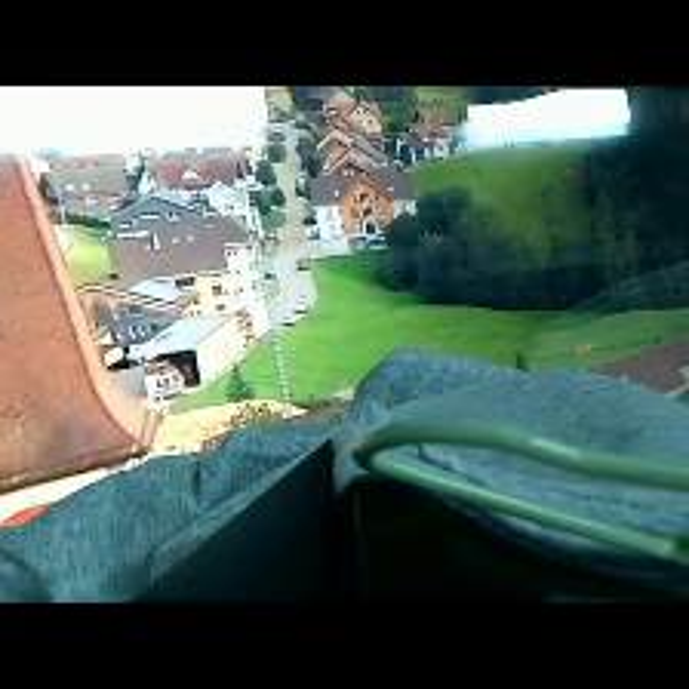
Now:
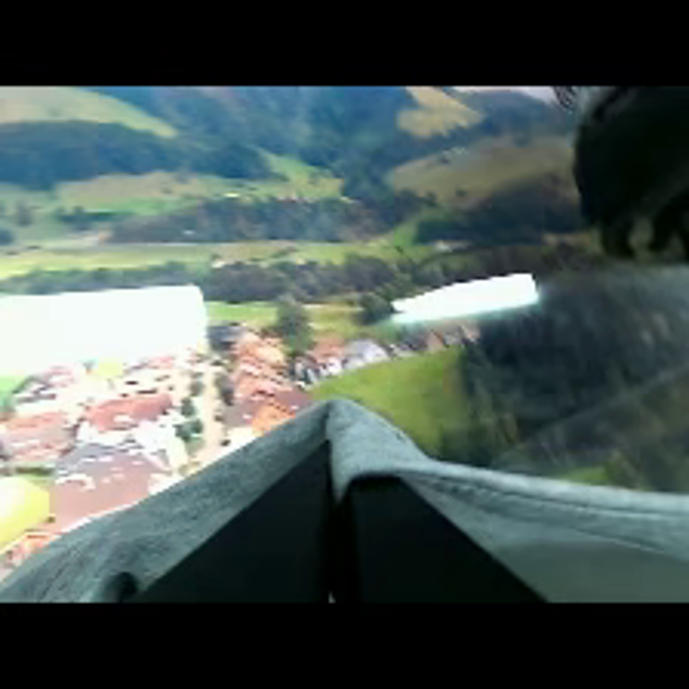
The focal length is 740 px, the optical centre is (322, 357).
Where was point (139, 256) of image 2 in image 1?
out of view
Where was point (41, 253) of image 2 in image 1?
out of view
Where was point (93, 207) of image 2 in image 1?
out of view
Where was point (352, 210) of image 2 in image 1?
out of view
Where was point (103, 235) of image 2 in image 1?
out of view
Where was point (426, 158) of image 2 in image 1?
out of view
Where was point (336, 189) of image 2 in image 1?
out of view
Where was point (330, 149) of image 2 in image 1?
out of view
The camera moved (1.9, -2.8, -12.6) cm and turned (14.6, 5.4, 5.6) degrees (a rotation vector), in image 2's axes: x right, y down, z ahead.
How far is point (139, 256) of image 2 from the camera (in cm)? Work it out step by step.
Match in image 1: out of view, so can't triangulate
Estimated depth ≈ 58.3 cm
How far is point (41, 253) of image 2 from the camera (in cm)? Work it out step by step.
Match in image 1: out of view, so can't triangulate
Estimated depth ≈ 54.5 cm
